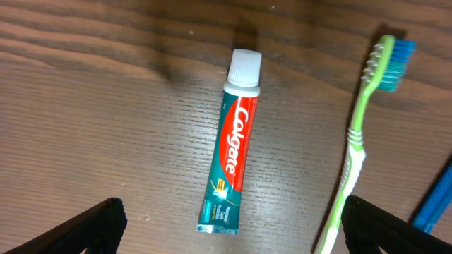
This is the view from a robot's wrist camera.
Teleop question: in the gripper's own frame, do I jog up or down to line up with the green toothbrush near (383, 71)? Up.
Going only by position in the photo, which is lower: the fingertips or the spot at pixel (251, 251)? The spot at pixel (251, 251).
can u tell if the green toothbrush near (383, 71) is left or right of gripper Right.
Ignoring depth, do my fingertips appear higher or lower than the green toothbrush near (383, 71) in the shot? Lower.
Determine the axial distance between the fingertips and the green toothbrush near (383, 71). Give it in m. ~0.06 m.
